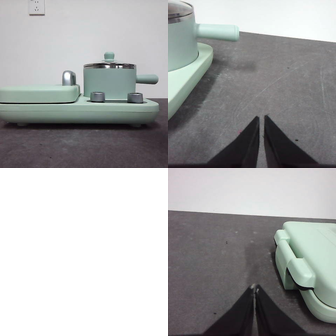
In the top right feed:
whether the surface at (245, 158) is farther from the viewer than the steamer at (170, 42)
No

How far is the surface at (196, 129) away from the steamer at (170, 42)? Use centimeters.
~15 cm

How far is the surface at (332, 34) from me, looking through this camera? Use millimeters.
~656 mm

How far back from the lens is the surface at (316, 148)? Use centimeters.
~24 cm

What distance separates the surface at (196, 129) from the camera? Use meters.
~0.25 m

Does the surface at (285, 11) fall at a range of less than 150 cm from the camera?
Yes

